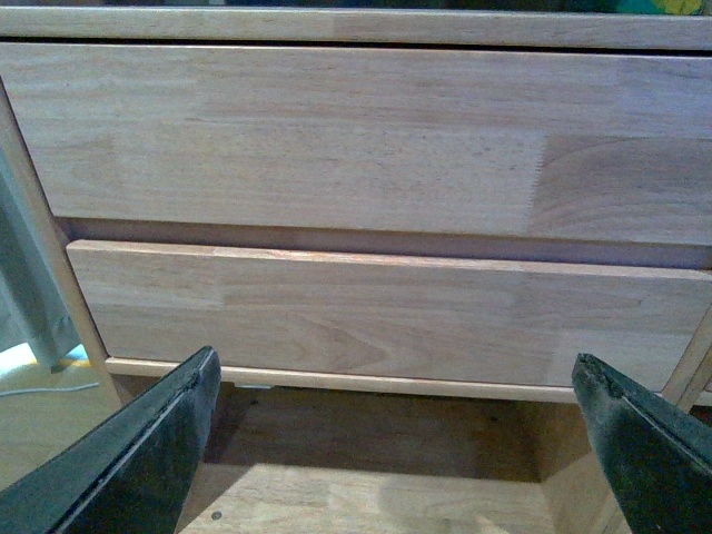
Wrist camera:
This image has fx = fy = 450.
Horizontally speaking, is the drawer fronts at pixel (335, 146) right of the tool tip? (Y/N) N
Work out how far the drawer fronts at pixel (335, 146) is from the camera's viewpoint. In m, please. I'd estimate 0.317 metres.
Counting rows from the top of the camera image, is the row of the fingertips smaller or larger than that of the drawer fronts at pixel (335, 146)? The row number is larger for the fingertips.
